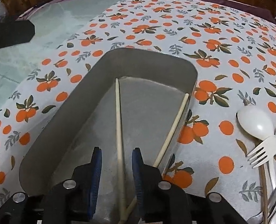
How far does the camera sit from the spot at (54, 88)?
It's roughly 261 millimetres from the lens.
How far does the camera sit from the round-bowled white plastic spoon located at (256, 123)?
It's roughly 173 millimetres from the lens.
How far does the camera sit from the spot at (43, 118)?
It's roughly 224 millimetres from the lens.
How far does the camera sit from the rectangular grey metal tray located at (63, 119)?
It's roughly 170 millimetres from the lens.
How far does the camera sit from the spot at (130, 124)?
It's roughly 203 millimetres from the lens.
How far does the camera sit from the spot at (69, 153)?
It's roughly 186 millimetres from the lens.
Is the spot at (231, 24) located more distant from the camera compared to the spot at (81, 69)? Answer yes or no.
Yes
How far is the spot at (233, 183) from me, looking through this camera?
I'd say 151 millimetres.
